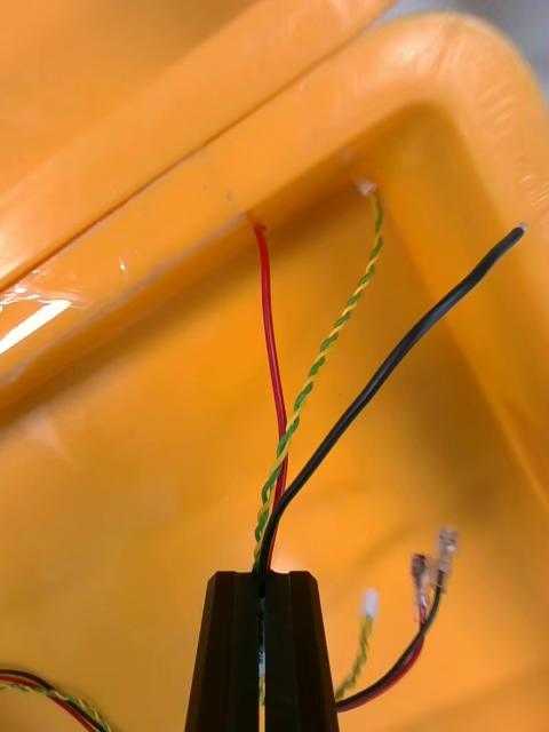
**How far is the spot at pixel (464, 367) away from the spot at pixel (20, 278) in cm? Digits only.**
14.8

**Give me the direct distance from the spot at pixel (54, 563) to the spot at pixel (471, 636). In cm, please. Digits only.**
18.9

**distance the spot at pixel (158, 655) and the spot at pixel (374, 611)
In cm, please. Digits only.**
10.2

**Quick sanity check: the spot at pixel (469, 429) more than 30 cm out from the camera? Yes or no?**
no

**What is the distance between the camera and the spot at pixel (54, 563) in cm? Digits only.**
19.6

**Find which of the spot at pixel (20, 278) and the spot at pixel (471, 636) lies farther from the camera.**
spot at pixel (471, 636)

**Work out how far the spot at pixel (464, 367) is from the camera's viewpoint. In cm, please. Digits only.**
16.9

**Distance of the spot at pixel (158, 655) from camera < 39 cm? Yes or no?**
yes

